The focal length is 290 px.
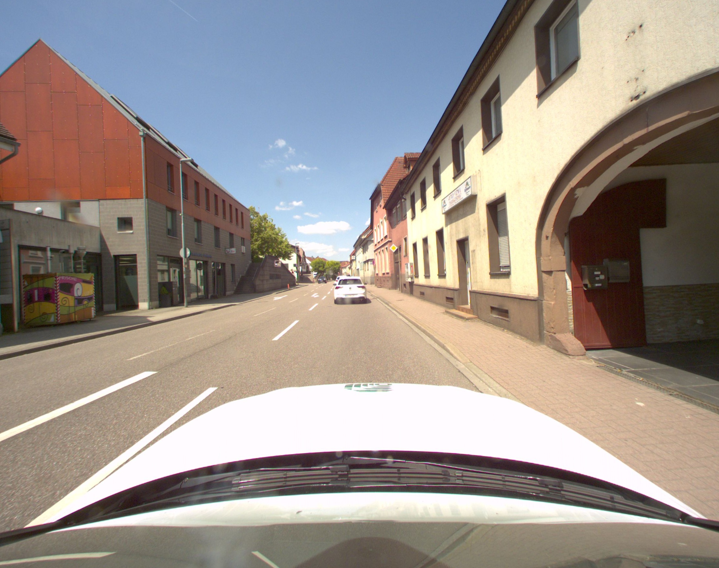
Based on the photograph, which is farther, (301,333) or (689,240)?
(301,333)

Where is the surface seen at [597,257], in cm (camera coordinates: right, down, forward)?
(419, -46, 507)

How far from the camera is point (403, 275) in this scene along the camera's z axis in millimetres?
19077

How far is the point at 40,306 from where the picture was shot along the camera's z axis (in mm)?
10777

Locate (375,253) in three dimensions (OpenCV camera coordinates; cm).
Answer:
(187, -343, 3329)

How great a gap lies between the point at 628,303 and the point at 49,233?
2030 cm

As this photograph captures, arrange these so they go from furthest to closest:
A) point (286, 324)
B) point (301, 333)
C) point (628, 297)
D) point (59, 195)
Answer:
point (59, 195), point (286, 324), point (301, 333), point (628, 297)

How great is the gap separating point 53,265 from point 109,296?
2.97m

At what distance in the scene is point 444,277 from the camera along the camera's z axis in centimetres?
1074

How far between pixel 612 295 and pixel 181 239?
2181cm

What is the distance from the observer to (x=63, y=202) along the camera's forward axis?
51.9 feet

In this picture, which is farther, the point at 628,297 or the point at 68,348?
the point at 68,348

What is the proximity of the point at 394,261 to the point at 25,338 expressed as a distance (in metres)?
20.1

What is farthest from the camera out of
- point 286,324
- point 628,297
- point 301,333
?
point 286,324

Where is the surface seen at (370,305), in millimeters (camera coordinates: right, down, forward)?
(594, 1044, 14590)

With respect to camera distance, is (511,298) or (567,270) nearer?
(567,270)

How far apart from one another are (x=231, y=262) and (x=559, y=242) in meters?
28.2

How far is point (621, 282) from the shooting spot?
16.7ft

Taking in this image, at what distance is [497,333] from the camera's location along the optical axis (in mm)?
6309

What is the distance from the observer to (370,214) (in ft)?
107

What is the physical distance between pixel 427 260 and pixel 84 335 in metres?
12.7

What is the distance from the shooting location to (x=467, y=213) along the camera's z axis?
27.1 ft

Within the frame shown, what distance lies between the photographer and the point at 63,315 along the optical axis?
36.1 feet
